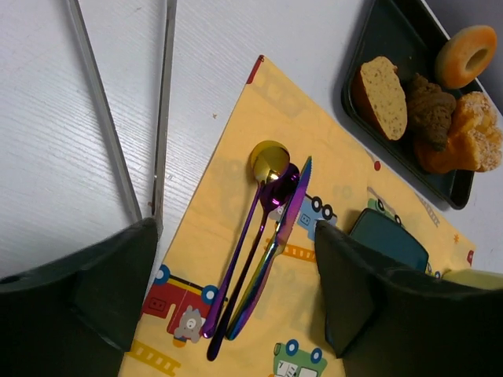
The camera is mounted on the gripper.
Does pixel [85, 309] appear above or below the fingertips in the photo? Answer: Below
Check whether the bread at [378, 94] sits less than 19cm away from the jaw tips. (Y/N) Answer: N
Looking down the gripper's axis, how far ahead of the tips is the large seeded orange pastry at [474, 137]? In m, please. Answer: 0.246m
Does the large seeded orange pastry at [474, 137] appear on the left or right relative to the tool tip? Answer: Right
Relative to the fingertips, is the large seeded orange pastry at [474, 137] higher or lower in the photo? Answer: Higher
